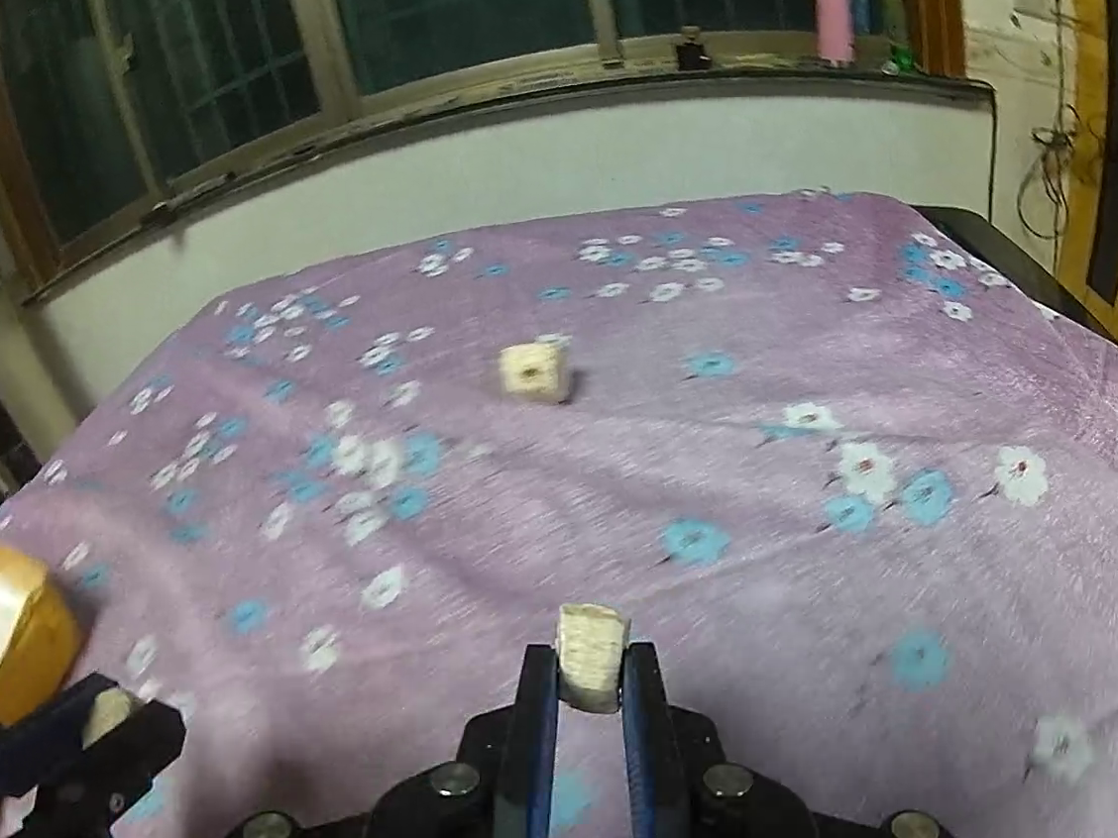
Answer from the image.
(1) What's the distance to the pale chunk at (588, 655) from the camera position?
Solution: approx. 116 mm
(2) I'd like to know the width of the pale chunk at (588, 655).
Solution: approx. 13 mm
